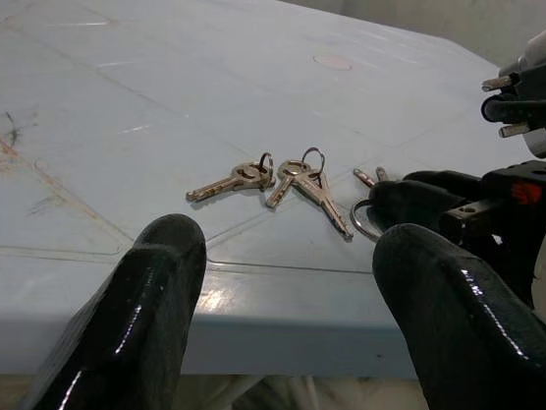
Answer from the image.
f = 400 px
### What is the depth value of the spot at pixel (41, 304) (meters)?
about 0.138 meters

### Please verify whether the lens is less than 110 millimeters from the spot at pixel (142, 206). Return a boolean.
false

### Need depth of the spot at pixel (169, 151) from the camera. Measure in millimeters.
about 238 millimeters

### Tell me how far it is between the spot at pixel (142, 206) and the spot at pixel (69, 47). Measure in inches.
about 9.1 inches

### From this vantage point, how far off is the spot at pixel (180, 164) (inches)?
about 9.0 inches

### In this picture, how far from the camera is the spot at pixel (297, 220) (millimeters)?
about 211 millimeters

